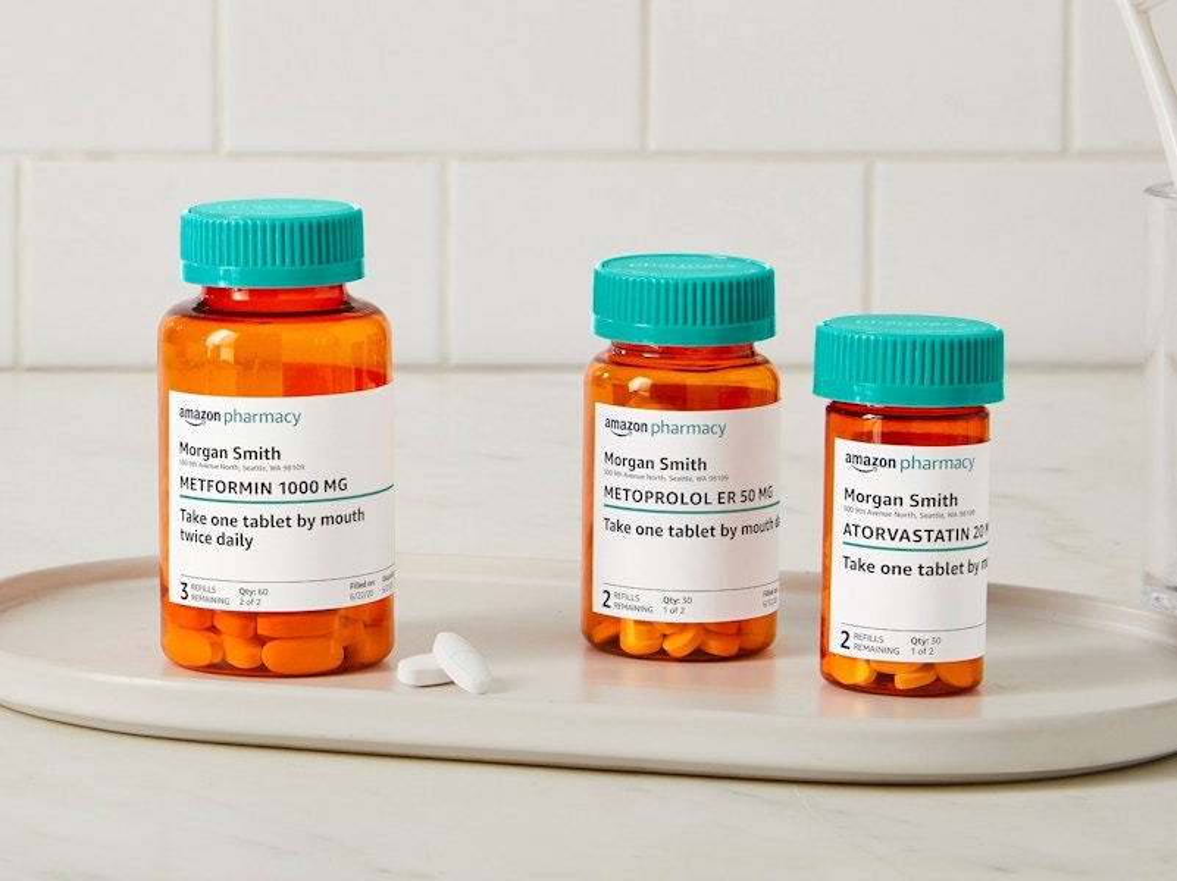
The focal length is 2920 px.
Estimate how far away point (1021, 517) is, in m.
0.92
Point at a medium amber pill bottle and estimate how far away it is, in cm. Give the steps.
Position in the image: (274, 447)
Opposite edges: (269, 200), (278, 676)
Size in the image = √((278 - 269)² + (676 - 200)²) = 476 px
Physical size ≈ 10.6 cm
Depth = focal length · physical size / size in the image = 2920 · 10.6 / 476 = 65.0 cm
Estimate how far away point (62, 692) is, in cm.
65.2
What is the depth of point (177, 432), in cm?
65.5
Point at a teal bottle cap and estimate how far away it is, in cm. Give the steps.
Position in the image: (910, 361)
Opposite edges: (814, 359), (1004, 364)
Size in the image = √((1004 - 814)² + (364 - 359)²) = 190 px
Physical size ≈ 4.1 cm
Depth = focal length · physical size / size in the image = 2920 · 4.1 / 190 = 63.0 cm
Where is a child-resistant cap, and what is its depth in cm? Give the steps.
Position in the image: (272, 243)
Opposite edges: (180, 244), (363, 241)
Size in the image = √((363 - 180)² + (244 - 241)²) = 183 px
Physical size ≈ 4.1 cm
Depth = focal length · physical size / size in the image = 2920 · 4.1 / 183 = 65.4 cm
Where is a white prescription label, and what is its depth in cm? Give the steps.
Position in the image: (279, 501)
Opposite edges: (171, 519), (391, 480)
Size in the image = √((391 - 171)² + (519 - 480)²) = 223 px
Physical size ≈ 5.0 cm
Depth = focal length · physical size / size in the image = 2920 · 5.0 / 223 = 65.5 cm
